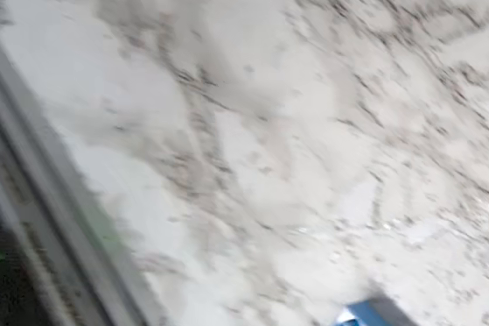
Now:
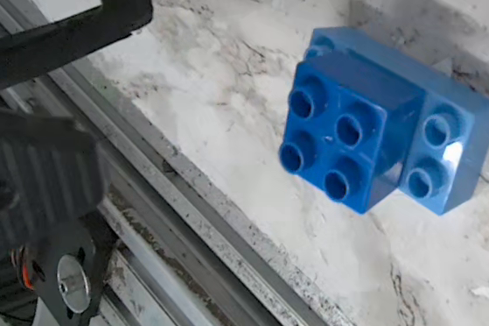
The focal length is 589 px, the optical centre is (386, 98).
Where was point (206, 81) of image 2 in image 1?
[225, 287]
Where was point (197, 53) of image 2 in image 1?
[223, 260]
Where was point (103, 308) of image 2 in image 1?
out of view
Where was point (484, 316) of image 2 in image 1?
out of view
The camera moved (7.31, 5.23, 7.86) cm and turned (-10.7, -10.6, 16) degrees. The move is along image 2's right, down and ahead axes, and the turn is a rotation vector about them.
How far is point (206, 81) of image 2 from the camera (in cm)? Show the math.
Same point in image 1: (225, 287)
Lens distortion: small, but non-square pixels can throw off triangulation
Depth: about 25.7 cm
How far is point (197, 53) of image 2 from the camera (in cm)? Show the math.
Same point in image 1: (223, 260)
Lens distortion: small, but non-square pixels can throw off triangulation
Depth: about 25.9 cm
